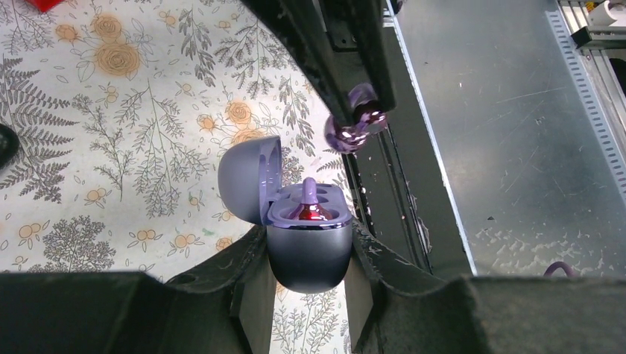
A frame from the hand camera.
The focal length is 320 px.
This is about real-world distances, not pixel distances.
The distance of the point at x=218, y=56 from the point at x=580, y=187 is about 57.8 cm.
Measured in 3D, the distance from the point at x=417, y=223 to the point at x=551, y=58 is 42.9 cm.
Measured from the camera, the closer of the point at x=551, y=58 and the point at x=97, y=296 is the point at x=97, y=296.
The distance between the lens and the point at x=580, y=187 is 50.3 cm.
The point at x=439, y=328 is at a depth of 4.4 cm.
